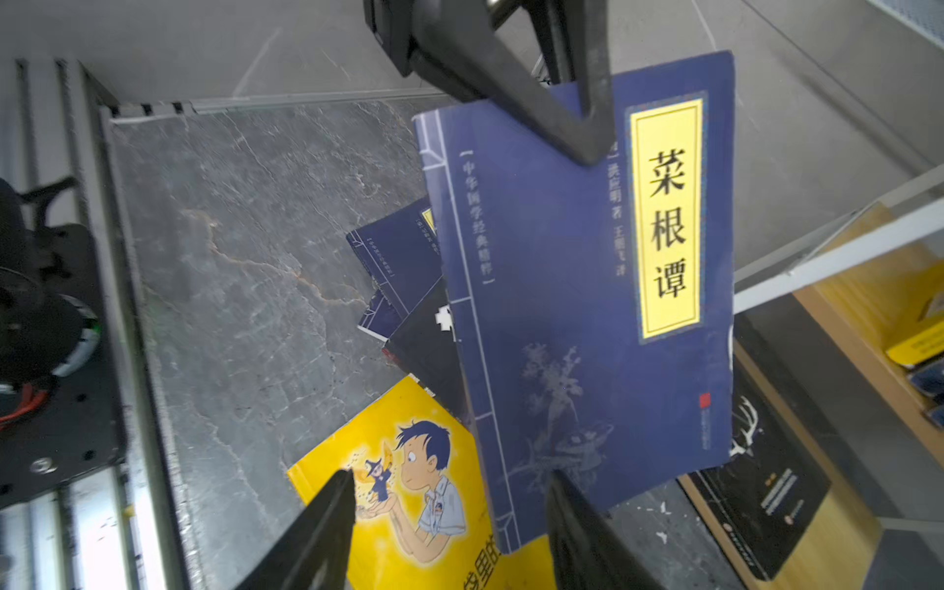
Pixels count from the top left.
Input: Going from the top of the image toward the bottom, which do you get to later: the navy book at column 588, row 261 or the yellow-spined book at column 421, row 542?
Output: The yellow-spined book
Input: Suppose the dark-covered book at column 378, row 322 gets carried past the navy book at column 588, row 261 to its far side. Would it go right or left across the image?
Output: Right
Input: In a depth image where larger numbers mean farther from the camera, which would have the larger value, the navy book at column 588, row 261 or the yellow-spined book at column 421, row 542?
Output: The yellow-spined book
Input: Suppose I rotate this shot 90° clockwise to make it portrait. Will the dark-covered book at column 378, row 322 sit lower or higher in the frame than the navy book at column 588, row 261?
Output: Higher
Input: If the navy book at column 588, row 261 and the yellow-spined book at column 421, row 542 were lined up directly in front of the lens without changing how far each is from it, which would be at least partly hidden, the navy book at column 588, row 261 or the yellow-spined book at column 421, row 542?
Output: The yellow-spined book
